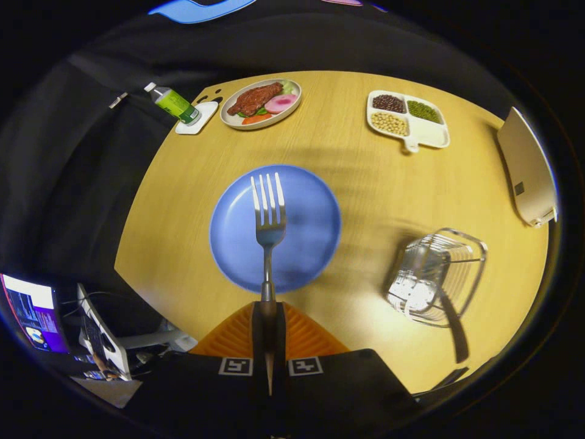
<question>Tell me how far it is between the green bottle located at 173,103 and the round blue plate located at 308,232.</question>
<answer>49.0 centimeters</answer>
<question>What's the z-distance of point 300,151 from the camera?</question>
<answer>33.5 centimeters</answer>
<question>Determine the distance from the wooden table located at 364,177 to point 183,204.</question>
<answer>35.6 centimeters</answer>
